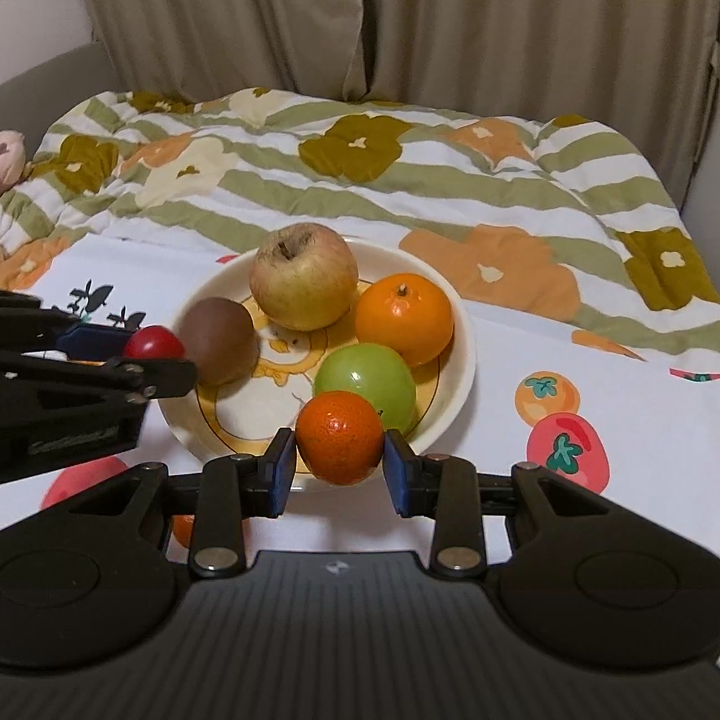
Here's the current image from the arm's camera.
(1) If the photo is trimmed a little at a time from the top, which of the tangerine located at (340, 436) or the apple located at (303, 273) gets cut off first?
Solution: the apple
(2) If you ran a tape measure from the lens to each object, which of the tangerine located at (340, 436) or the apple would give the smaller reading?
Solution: the tangerine
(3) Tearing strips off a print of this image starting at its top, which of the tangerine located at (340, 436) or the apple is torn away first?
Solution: the apple
